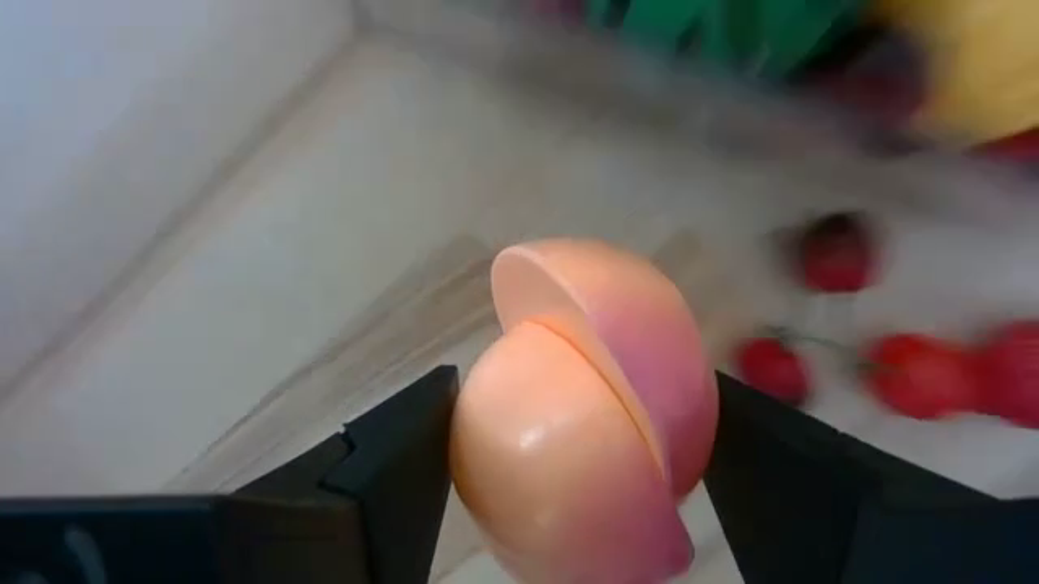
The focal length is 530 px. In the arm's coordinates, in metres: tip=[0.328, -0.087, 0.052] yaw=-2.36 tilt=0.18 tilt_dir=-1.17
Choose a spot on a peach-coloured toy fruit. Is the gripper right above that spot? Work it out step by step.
Peach-coloured toy fruit: pixel (582, 432)
Spot straight below the gripper: (572, 389)
Offset right in the picture ~ -0.004 m
Offset up in the picture ~ 0.004 m
Picture right, in the arm's axes = (cos(yaw), sin(yaw)) = (cos(-2.36), sin(-2.36)) = (-0.710, -0.704)
Picture up, in the arm's axes = (-sin(yaw), cos(yaw)) = (0.704, -0.710)
Move = offset right * picture right + offset up * picture up = -0.004 * (-0.710, -0.704) + 0.004 * (0.704, -0.710) = (0.006, 0.000) m
Target = tip + move = (0.328, -0.087) + (0.006, 0.000) = (0.334, -0.087) m
Length of the move = sqrt(0.006**2 + 0.000**2) = 0.006 m
Lined up (within 0.02 m)? 0.006 < 0.02, so yes
